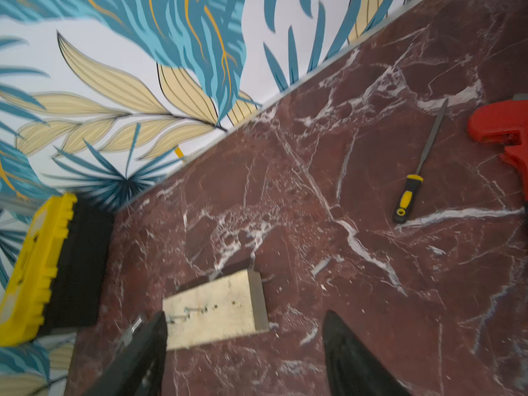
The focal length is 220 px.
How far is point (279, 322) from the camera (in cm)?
33.0
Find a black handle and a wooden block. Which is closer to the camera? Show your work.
Black handle: pixel (403, 208), depth ~ 27.5 cm
Wooden block: pixel (229, 299), depth ~ 34.7 cm
Depths: 27.5 < 34.7
Closer: black handle
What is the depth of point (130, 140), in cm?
58.8
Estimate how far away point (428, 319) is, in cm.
24.1
